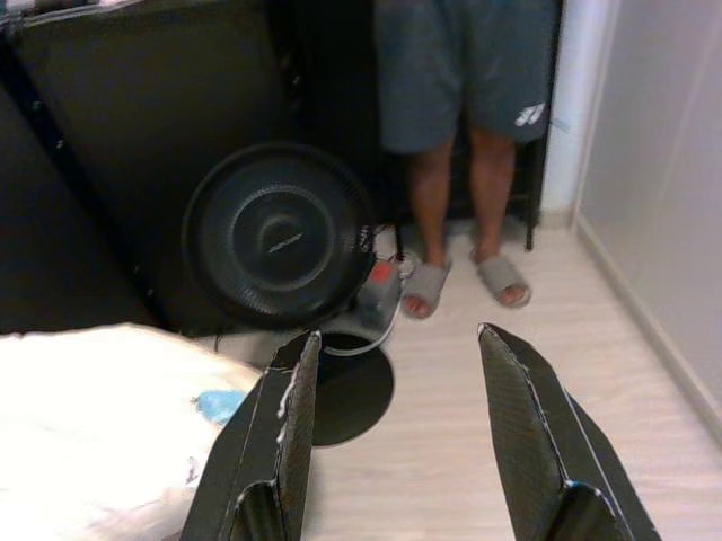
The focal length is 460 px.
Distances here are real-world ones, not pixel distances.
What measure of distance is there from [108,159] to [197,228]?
0.344 metres

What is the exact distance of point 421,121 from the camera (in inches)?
39.52

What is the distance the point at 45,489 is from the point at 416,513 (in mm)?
664

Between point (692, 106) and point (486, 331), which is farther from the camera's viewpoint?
point (692, 106)

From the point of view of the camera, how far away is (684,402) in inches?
38.15

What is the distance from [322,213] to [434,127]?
1.184ft

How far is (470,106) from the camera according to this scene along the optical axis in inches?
40.28

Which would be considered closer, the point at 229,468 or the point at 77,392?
the point at 229,468

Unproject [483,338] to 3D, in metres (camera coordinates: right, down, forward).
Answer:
(0.029, 0.017, 0.113)

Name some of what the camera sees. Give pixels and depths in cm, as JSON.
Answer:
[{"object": "round black floor fan", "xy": [279, 238], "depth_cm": 82.7}]

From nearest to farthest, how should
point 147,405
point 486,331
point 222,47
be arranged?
point 486,331 → point 147,405 → point 222,47

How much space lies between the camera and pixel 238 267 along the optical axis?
81.1 centimetres

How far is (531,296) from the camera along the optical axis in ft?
4.194

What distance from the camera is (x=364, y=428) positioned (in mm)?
1029

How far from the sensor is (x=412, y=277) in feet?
4.324

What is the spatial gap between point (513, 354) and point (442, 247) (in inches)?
49.19

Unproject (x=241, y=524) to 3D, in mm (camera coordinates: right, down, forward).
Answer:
(-18, 37, 67)

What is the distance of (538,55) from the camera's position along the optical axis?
36.50 inches
